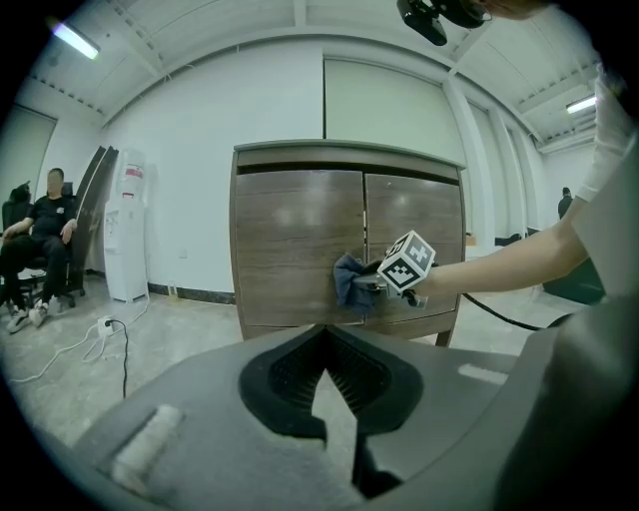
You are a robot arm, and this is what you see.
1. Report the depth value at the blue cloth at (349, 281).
Roughly 37.8 centimetres.
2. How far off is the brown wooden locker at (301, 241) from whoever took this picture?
Roughly 38.6 centimetres.
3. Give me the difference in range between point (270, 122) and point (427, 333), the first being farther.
Roughly 43.8 centimetres.
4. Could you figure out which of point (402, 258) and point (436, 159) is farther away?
Point (436, 159).
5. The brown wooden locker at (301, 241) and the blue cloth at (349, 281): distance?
Roughly 16.5 centimetres.
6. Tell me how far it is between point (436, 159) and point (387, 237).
Roughly 32.4 centimetres.
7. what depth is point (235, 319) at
Roughly 75.3 centimetres.
